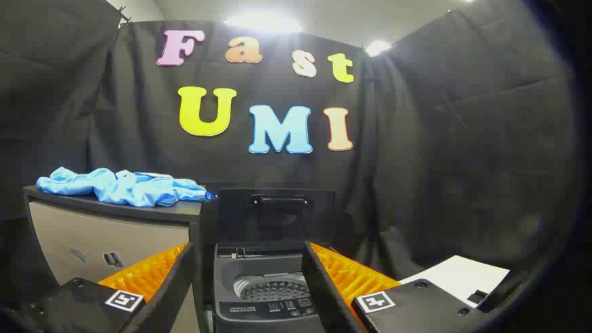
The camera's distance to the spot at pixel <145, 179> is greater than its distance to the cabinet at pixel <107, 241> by 18.7 cm.
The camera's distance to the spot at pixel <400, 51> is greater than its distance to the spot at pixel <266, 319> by 86.3 cm.
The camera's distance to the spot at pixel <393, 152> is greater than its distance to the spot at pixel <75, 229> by 103.7 cm.
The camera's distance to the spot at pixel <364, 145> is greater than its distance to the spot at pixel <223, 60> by 26.1 cm.
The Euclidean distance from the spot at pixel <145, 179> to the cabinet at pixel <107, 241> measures 22.3 cm.
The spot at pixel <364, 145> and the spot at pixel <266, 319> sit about 124.7 cm from each other.
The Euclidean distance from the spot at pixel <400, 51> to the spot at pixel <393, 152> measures 78.4 cm.
